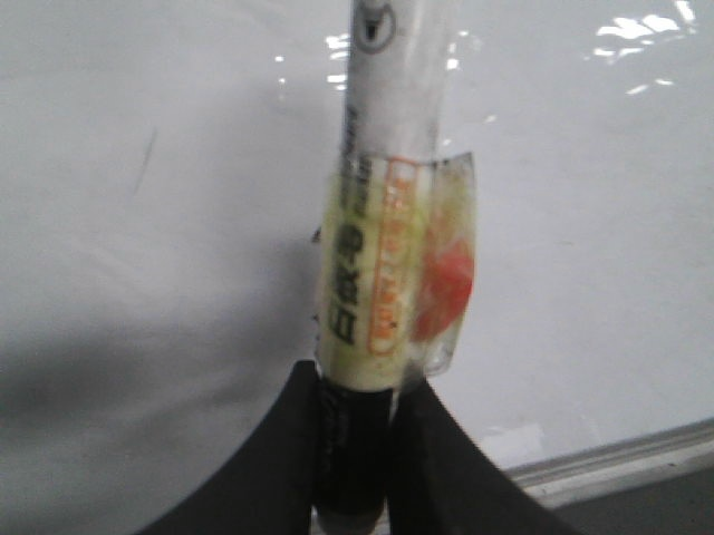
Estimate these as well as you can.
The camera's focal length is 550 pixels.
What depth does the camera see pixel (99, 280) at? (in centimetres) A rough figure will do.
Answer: 14 centimetres.
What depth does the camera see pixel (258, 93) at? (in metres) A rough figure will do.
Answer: 0.14 metres.
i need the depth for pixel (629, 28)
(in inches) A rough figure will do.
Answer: 6 inches.
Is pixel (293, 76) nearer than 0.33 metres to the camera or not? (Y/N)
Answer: Y.
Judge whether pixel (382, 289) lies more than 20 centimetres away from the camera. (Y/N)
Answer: N.
